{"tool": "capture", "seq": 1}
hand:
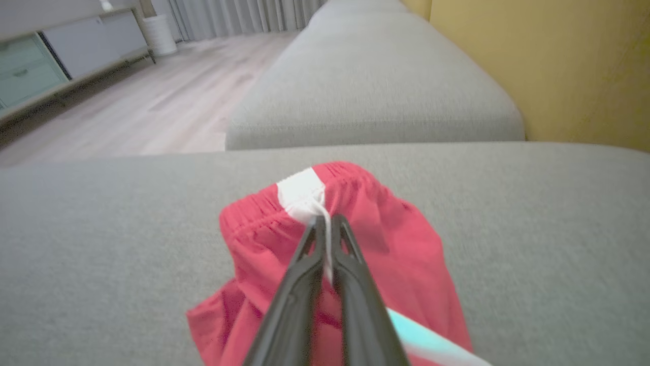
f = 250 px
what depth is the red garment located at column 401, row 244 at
118 mm
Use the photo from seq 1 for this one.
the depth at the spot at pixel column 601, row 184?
217 mm
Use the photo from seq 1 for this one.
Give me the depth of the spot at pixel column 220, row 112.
1350 mm
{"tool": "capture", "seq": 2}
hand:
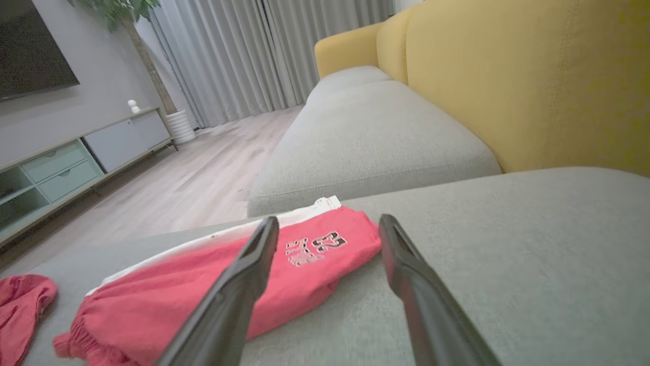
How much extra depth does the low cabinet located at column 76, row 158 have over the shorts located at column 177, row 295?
1545 mm
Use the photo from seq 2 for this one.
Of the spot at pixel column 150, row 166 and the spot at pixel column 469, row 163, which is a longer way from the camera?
the spot at pixel column 150, row 166
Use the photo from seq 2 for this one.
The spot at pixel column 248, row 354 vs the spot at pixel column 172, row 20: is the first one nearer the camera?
yes
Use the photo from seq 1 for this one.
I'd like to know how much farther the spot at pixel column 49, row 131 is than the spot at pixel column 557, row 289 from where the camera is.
1309 mm
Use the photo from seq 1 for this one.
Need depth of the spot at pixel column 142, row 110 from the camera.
1498 mm
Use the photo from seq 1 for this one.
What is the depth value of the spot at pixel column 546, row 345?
125 mm
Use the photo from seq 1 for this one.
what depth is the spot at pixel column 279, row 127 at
445 mm
